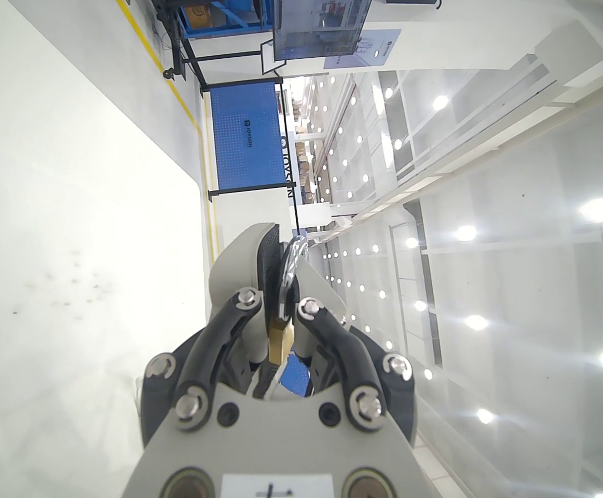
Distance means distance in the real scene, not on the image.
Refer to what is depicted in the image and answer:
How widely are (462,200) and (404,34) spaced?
177.11 inches

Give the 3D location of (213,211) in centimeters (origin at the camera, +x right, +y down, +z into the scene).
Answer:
(-112.2, -47.6, 300.4)

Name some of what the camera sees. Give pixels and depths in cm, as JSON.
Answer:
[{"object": "white label", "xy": [276, 492], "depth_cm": 4.8}]

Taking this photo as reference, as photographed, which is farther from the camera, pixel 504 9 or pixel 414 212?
pixel 414 212

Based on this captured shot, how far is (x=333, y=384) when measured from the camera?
0.252 ft

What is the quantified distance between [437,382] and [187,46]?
27.979 feet

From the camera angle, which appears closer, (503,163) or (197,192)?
(197,192)

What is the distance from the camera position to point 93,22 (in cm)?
104.9

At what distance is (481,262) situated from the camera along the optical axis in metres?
5.597

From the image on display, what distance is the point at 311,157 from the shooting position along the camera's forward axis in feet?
28.129

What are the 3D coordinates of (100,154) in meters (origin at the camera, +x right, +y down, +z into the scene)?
(-0.251, -0.119, 0.274)

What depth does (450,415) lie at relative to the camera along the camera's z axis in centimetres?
625.4

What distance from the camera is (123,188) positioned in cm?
32.0

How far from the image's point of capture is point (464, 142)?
5.126 metres

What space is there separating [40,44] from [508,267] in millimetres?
6817

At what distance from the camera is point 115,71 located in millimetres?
1220

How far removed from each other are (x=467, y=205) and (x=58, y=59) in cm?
699.0

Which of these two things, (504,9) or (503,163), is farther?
(503,163)
